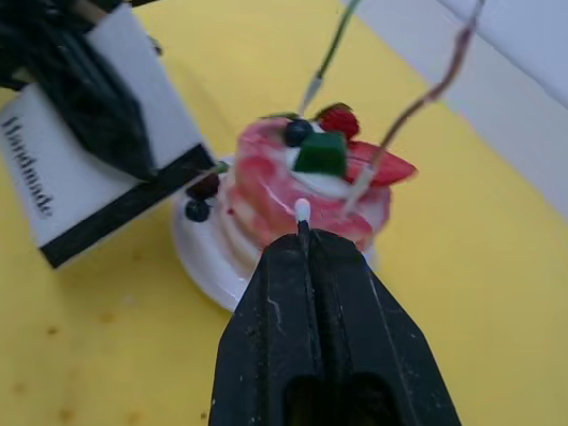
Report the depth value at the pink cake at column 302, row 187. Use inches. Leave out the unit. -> 7.3
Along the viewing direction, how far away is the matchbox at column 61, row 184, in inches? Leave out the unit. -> 6.3
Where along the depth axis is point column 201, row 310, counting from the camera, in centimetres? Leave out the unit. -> 21.7
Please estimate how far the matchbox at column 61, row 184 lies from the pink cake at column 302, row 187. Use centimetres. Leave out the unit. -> 9.7
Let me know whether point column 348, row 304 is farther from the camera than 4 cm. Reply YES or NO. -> YES
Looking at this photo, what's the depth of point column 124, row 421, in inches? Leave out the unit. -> 6.8
